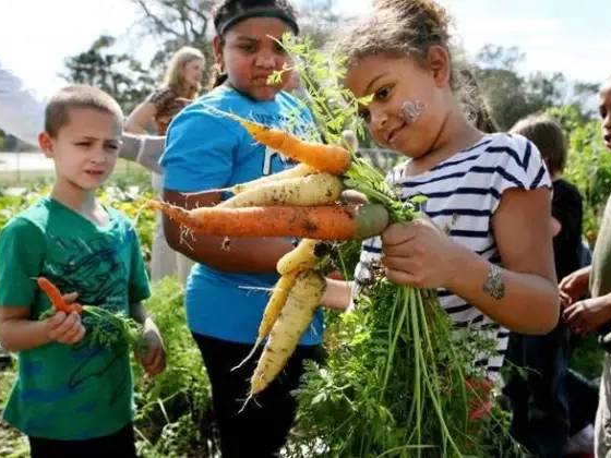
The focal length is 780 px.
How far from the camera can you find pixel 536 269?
152 cm

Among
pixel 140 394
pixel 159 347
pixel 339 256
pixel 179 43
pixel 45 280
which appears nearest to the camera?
pixel 339 256

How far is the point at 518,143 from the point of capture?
1579 mm

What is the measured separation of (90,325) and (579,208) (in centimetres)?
246

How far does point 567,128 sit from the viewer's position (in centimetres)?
984

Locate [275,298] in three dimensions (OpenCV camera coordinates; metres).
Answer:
(-0.06, 0.14, 1.61)

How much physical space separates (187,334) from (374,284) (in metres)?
2.32

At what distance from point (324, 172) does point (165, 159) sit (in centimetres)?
80

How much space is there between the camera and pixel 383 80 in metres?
1.57

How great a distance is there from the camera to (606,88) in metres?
2.92

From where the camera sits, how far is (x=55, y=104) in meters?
2.43

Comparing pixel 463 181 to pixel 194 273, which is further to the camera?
pixel 194 273

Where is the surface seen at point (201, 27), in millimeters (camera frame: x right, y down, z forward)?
(-3623, -7000, 27000)

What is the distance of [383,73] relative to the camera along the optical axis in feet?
5.15

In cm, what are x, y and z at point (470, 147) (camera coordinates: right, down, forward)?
(34, -17, 162)

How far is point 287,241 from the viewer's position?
6.72 ft

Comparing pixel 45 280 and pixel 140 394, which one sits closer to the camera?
pixel 45 280

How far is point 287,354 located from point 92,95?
1.29 metres

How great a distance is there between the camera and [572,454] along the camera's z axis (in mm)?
3828

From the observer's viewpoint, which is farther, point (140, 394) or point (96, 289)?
point (140, 394)

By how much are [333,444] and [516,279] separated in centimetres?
46

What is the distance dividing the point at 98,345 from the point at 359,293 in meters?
1.08

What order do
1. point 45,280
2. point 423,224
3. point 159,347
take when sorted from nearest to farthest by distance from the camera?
point 423,224 < point 45,280 < point 159,347
